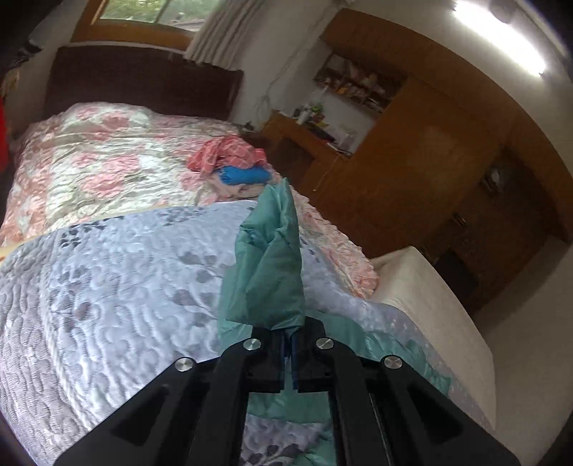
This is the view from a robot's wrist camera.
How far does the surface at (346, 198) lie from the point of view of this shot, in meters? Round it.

2.3 m

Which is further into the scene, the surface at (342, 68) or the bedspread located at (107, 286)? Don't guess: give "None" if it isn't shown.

the surface at (342, 68)

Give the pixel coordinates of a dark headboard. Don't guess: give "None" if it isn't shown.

(143, 85)

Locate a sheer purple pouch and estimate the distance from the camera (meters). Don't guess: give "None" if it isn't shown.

None

